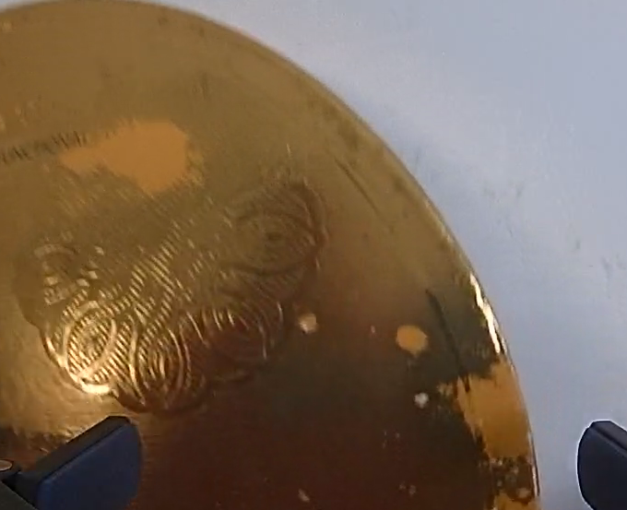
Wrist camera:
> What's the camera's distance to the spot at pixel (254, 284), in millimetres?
I'd say 222 millimetres.
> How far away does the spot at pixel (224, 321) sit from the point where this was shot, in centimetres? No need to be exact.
Close to 22 centimetres.
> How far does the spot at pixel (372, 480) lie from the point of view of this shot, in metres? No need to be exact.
Around 0.21 metres.
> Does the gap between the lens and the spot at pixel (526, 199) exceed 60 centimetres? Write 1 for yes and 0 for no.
0
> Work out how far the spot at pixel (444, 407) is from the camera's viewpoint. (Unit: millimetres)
The spot at pixel (444, 407) sits about 204 millimetres away.
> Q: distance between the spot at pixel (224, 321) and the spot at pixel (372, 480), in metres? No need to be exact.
It comes to 0.07 metres.
